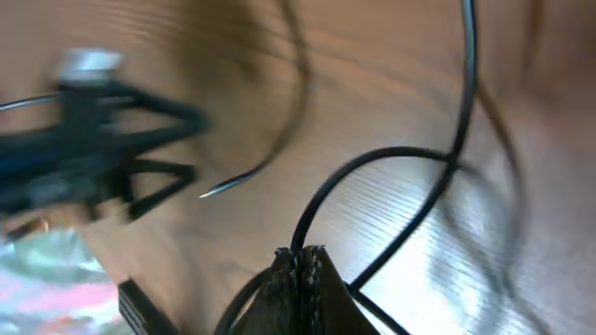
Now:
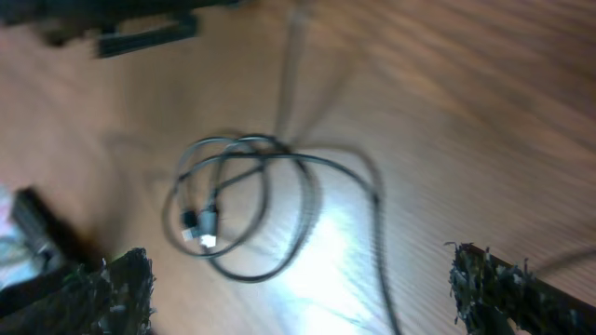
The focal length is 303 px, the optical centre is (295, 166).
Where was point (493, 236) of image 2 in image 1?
out of view
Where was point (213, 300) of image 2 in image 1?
out of view
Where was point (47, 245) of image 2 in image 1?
out of view
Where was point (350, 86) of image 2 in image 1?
[416, 134]
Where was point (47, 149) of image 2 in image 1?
[131, 246]
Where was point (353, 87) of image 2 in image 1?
[420, 134]
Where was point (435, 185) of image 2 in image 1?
out of view
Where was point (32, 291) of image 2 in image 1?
out of view
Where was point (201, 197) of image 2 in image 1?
hidden
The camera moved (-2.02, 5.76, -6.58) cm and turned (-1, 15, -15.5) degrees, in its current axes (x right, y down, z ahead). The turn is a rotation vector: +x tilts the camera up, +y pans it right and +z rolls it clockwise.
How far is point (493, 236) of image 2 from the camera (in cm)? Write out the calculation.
Match in image 1: out of view, so can't triangulate
Estimated depth ~ 20.7 cm
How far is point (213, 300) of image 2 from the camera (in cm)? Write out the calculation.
Match in image 1: out of view, so can't triangulate
Estimated depth ~ 32.5 cm
